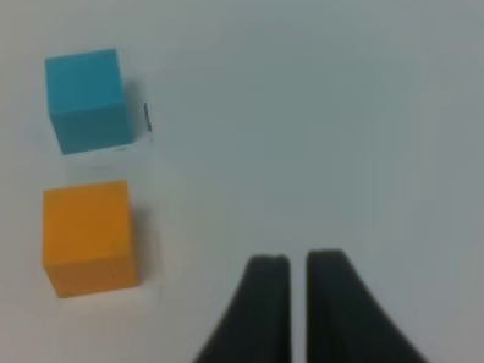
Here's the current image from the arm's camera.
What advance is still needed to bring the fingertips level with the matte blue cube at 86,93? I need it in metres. 0.279 m.
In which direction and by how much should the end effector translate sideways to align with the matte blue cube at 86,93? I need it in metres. Roughly 0.092 m to the left for the matte blue cube at 86,93.
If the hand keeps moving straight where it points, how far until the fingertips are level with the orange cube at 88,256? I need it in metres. 0.198 m more.
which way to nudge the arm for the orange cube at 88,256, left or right That's left.
